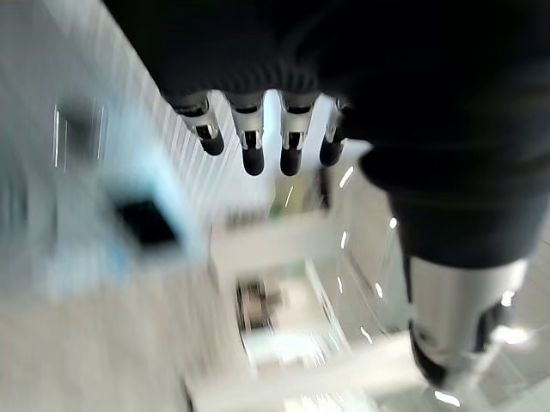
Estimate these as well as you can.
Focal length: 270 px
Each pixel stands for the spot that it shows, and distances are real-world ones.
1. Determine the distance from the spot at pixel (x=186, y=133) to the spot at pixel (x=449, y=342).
That's roughly 396 mm.
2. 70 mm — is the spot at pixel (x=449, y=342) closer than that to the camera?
No.
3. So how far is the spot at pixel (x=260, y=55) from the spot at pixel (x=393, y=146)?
The distance is about 44 mm.
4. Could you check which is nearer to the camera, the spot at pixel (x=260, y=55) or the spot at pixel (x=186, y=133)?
The spot at pixel (x=260, y=55) is closer to the camera.
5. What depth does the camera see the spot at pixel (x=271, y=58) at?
That's 73 mm.
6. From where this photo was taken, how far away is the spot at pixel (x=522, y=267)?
The spot at pixel (x=522, y=267) sits about 70 mm away.
